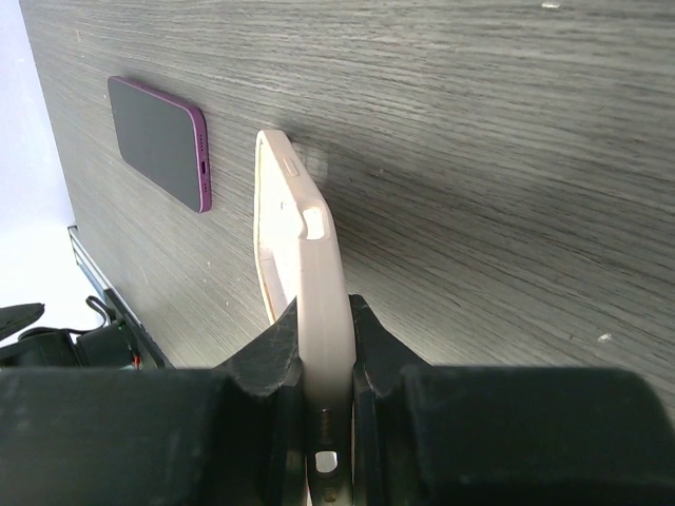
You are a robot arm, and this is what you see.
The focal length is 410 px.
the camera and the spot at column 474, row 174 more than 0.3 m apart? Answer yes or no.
No.
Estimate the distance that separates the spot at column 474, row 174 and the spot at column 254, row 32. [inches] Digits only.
5
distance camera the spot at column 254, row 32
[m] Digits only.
0.19
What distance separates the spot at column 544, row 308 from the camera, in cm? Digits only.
13
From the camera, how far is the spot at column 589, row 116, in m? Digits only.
0.10
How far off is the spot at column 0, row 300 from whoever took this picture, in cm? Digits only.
73
